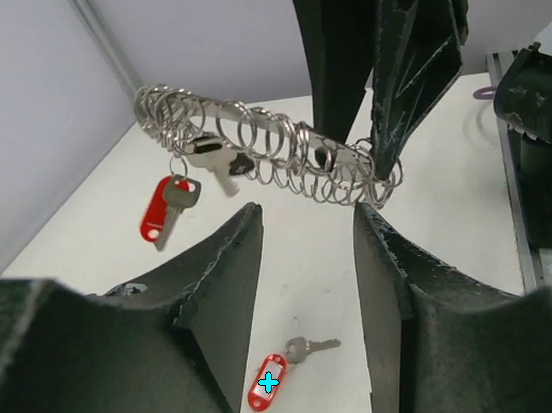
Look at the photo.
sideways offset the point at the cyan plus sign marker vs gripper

Left by 37 mm

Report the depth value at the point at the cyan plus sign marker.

377 mm

